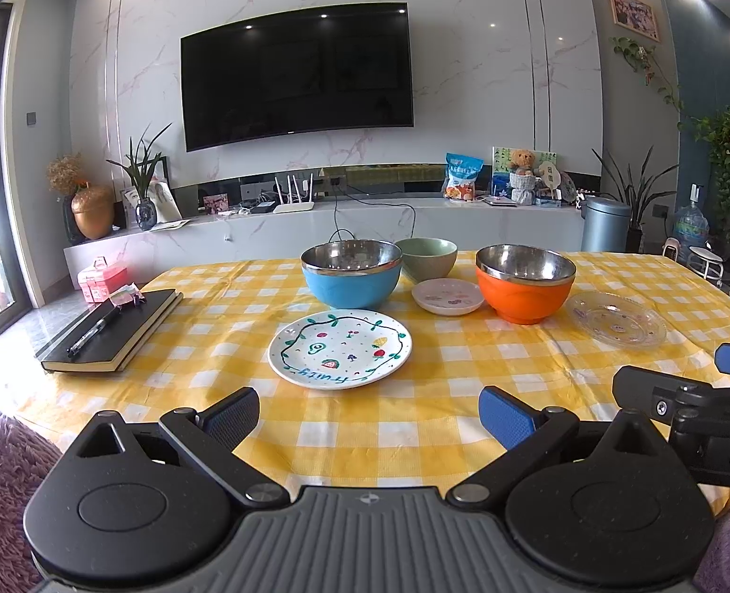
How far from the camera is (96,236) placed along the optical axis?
1.775m

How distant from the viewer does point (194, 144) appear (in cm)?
165.5

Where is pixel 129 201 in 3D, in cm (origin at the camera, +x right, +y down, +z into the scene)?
(-145.1, -59.8, 177.0)

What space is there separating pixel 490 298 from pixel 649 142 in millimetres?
2354

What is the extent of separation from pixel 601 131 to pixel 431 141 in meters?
1.105

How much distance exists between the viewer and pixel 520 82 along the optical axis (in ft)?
5.110

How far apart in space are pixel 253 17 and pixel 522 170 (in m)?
1.660

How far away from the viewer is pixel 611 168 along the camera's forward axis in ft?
5.508

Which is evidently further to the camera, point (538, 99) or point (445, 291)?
point (538, 99)

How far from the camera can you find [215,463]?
69mm

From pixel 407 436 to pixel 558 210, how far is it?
1753mm

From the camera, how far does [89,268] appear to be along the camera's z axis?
1614 mm

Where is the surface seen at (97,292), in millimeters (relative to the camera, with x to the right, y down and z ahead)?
(-1512, -33, 1576)

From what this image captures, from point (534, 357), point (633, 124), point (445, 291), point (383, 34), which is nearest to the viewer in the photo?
point (534, 357)

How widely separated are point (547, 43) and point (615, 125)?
661mm

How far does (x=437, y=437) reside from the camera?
0.835 ft

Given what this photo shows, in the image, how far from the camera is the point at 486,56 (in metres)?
1.508

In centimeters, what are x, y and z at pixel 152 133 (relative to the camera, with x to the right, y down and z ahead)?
(-128.5, -99.4, 168.7)

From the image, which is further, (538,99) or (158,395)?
(538,99)

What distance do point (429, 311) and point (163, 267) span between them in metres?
1.811

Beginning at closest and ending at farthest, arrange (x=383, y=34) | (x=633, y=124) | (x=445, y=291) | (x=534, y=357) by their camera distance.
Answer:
1. (x=534, y=357)
2. (x=445, y=291)
3. (x=383, y=34)
4. (x=633, y=124)

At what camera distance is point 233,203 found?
1.908 meters

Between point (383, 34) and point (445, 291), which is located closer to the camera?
point (445, 291)
